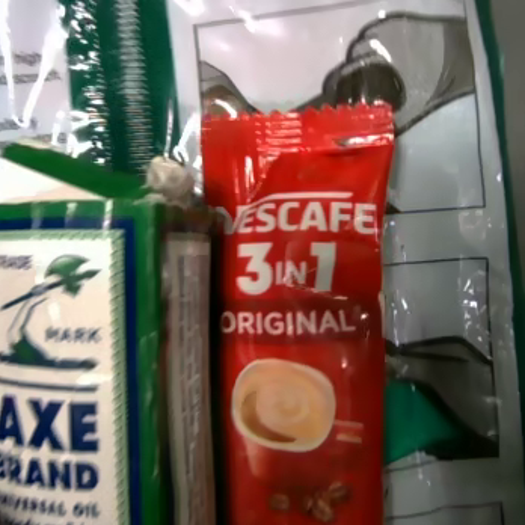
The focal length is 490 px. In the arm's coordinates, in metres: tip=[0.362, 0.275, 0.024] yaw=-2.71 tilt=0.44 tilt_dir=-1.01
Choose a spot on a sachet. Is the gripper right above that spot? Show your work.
Sachet: pixel (300, 316)
Spot straight below the gripper: (303, 445)
Offset right in the image ≈ 0.000 m
Offset up in the image ≈ 0.026 m
Image right, in the arm's axes = (cos(yaw), sin(yaw)) = (cos(-2.71), sin(-2.71)) = (-0.908, -0.418)
Image up, in the arm's axes = (-sin(yaw), cos(yaw)) = (0.418, -0.908)
Move = offset right * image right + offset up * image up = 0.000 * (-0.908, -0.418) + 0.026 * (0.418, -0.908) = (0.011, -0.024) m
Target = tip + move = (0.362, 0.275) + (0.011, -0.024) = (0.373, 0.251) m
Length of the move = sqrt(0.011^2 + (-0.024)^2) = 0.026 m
Lined up (within 0.02 m)? 0.026 >= 0.02, so no
